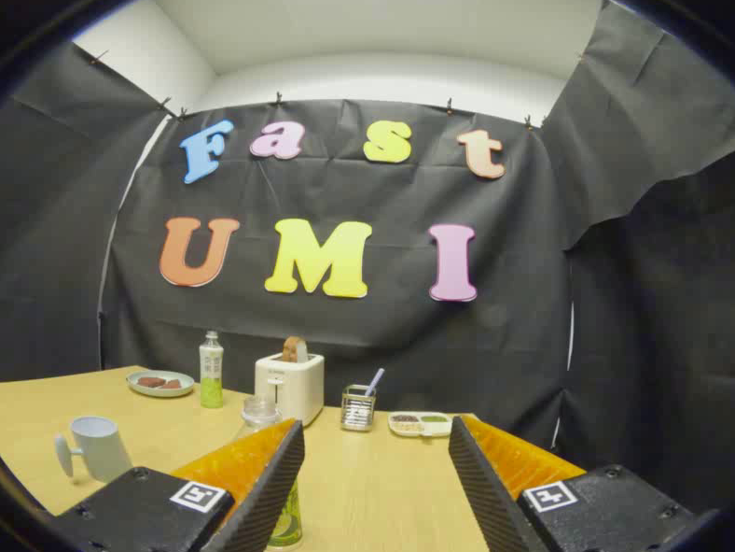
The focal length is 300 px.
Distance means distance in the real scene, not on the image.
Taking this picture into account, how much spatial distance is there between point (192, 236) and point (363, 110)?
3.106ft

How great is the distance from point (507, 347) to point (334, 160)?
0.991 m

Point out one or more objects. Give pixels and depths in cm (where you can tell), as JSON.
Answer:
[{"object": "table", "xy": [373, 512], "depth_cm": 27.3}, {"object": "toaster", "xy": [288, 384], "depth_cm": 61.2}, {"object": "pale cup", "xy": [97, 447]}]

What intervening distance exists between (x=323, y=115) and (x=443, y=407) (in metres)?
1.410

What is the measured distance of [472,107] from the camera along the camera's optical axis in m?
1.160

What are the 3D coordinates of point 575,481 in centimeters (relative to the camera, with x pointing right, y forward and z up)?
(6.6, 5.4, -7.3)

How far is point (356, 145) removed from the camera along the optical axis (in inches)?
43.62

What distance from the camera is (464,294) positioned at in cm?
91.1

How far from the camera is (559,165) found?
0.914 meters

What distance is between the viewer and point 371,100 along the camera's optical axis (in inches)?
46.55

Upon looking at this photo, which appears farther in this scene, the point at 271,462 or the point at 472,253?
the point at 472,253

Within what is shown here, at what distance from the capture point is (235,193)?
104.0 centimetres

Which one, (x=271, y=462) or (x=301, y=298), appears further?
(x=301, y=298)

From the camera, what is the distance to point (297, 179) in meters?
1.063

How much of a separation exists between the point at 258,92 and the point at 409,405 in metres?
1.828

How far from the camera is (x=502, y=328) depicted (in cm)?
86.9

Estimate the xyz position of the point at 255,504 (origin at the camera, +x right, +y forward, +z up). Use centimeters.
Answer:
(-3.8, 6.2, -8.2)

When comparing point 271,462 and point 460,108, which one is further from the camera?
point 460,108
